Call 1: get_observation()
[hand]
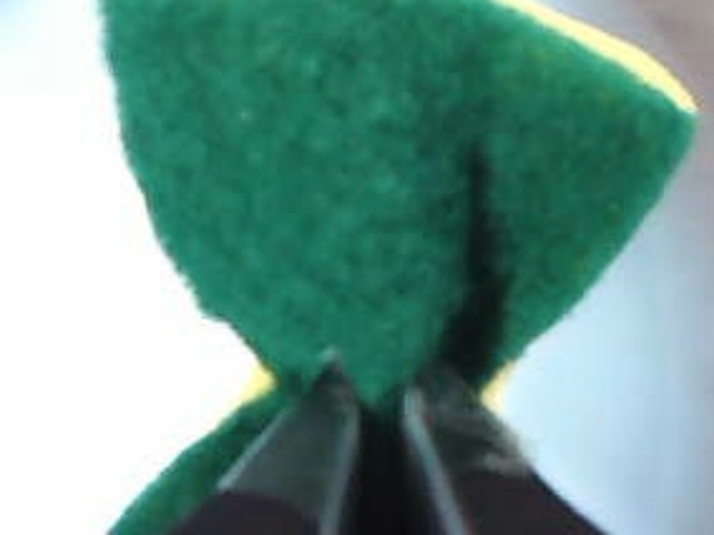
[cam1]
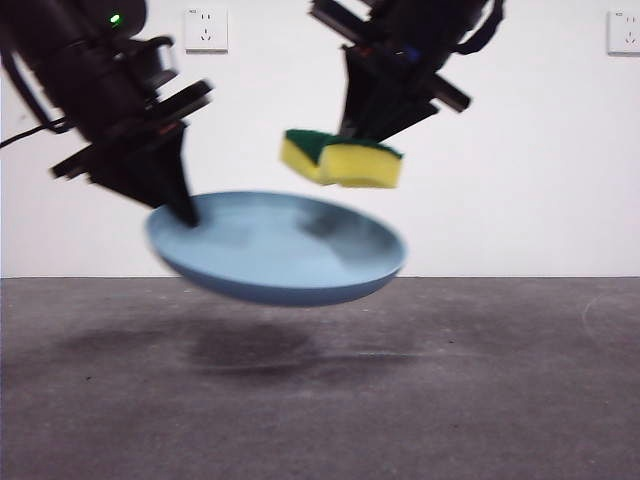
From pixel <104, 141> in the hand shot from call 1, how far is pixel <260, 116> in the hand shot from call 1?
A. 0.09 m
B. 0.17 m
B. 0.17 m
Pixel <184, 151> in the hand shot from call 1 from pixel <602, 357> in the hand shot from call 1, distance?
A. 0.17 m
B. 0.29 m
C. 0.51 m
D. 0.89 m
A. 0.17 m
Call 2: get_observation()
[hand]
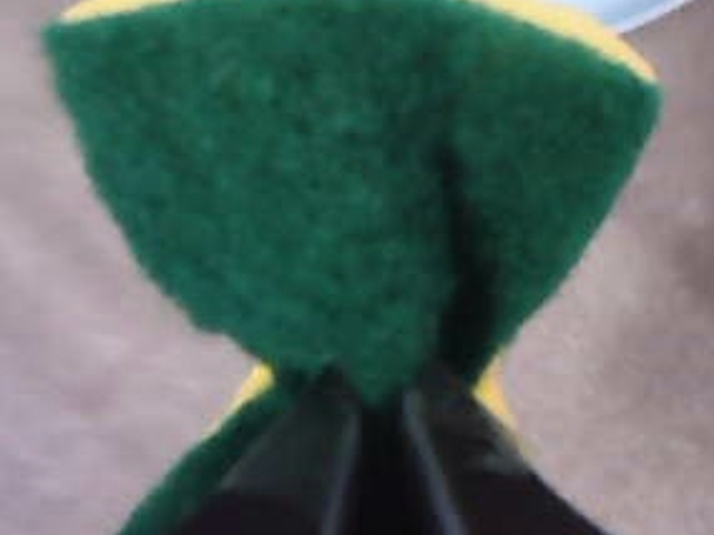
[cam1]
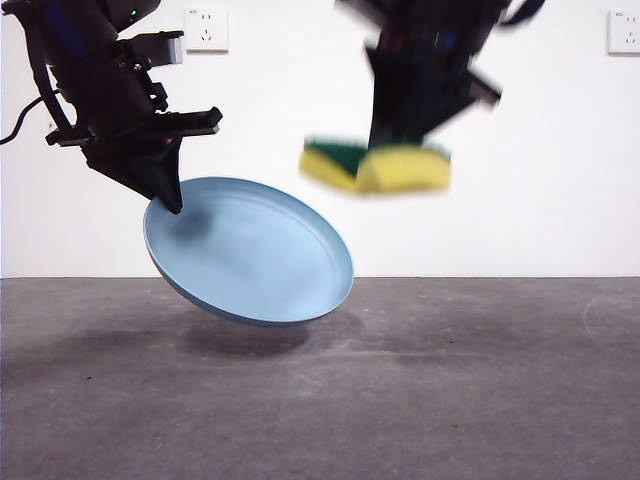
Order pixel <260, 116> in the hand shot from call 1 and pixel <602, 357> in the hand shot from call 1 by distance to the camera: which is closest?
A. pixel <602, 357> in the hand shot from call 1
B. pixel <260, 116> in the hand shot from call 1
B. pixel <260, 116> in the hand shot from call 1
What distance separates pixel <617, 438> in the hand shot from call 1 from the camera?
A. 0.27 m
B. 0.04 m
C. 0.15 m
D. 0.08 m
A. 0.27 m
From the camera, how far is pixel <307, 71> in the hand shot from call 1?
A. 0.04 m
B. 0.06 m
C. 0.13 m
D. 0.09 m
C. 0.13 m
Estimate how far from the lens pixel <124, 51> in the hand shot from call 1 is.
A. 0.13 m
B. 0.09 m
A. 0.13 m
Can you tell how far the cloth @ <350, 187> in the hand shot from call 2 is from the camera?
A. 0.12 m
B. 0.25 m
A. 0.12 m
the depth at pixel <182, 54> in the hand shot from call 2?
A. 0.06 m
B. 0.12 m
B. 0.12 m
